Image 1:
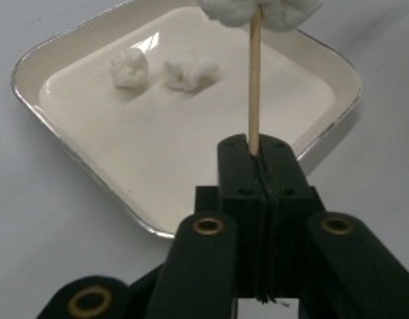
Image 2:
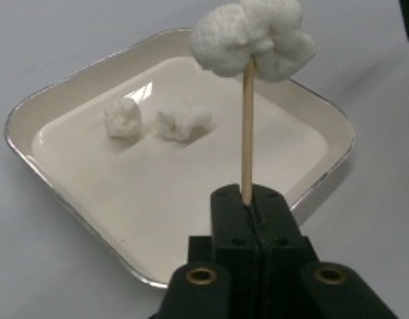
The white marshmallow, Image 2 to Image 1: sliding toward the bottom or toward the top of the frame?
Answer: toward the top
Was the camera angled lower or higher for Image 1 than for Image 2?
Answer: lower
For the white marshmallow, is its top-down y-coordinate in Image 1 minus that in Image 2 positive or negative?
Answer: negative
